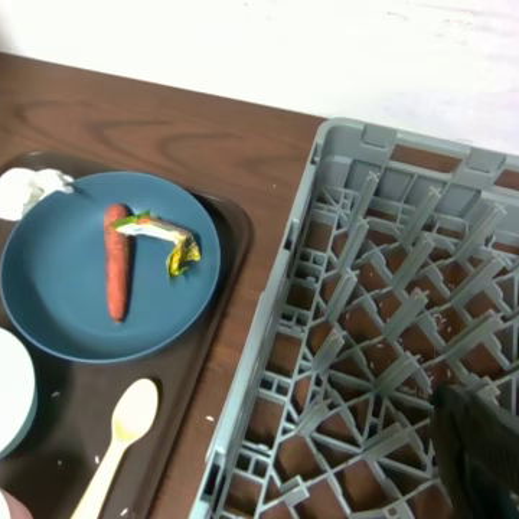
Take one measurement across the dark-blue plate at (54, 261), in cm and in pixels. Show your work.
Physical size ≈ 20.4 cm
Edges: (0, 267), (219, 267)
Size in the image = 219 - 0 = 219 px
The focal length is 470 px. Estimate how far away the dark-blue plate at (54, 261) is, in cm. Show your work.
Distance = focal length × physical size / size in the image = 470 × 20.4 / 219 = 43.8 cm
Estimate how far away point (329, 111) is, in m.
0.577
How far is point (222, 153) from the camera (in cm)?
55.9
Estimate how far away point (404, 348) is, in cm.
41.7
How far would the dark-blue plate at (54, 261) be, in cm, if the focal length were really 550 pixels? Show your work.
Distance = focal length × physical size / size in the image = 550 × 20.4 / 219 = 51.2 cm
